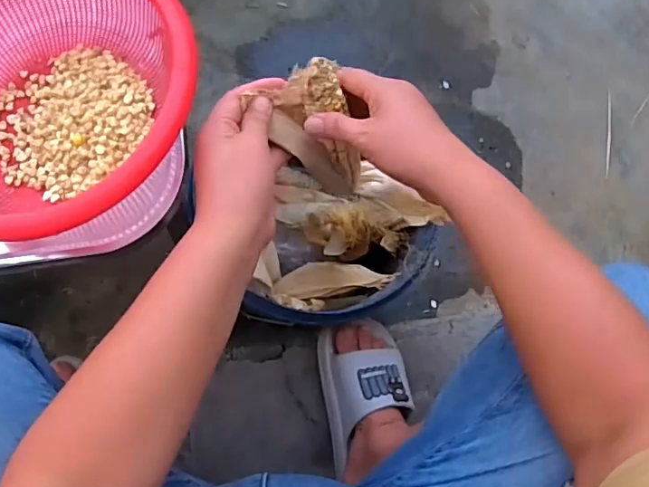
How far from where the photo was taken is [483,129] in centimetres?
111.6

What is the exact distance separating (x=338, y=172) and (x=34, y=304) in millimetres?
700

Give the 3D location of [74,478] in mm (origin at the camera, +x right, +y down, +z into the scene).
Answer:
(-146, 139, 285)

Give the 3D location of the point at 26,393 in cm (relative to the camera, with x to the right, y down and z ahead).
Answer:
(-20.8, 10.4, 34.0)

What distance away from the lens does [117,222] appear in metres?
0.460

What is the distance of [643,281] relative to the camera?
391mm

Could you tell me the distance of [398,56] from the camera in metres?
1.110

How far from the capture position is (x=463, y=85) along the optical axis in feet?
3.721

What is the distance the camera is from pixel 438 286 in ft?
3.368

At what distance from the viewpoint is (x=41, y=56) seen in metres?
0.461

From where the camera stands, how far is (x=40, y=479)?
283 mm

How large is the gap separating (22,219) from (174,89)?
14.4 centimetres

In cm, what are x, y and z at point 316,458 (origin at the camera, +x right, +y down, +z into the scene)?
(-0.6, 29.3, 72.3)

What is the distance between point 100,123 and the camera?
444mm
